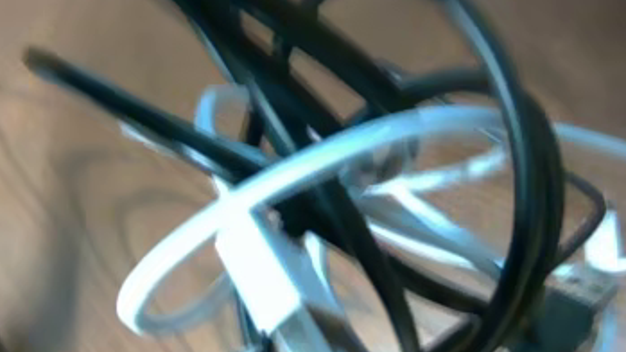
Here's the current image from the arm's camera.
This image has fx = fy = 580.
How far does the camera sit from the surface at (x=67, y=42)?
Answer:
50.5cm
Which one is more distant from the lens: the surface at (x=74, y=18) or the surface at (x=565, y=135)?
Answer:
the surface at (x=74, y=18)
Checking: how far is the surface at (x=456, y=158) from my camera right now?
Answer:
25.8cm
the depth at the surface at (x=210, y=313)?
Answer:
32.3cm
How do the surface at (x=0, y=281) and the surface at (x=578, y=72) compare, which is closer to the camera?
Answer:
the surface at (x=578, y=72)
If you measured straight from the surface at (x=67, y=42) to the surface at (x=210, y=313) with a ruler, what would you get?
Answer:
31.1cm
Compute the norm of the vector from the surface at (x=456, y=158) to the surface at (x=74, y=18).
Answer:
39.1cm
